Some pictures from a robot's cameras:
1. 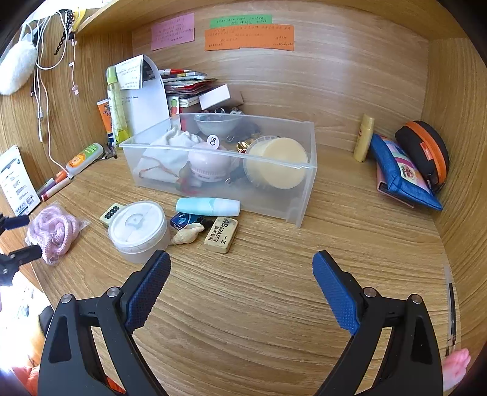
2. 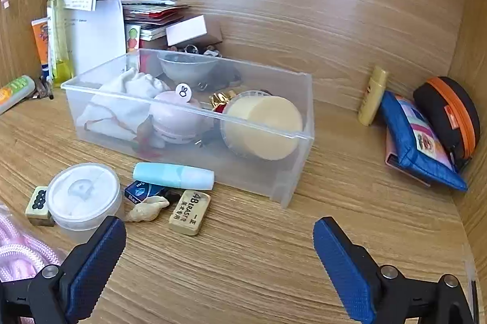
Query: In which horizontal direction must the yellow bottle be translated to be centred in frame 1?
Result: left
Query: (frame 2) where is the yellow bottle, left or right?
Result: left
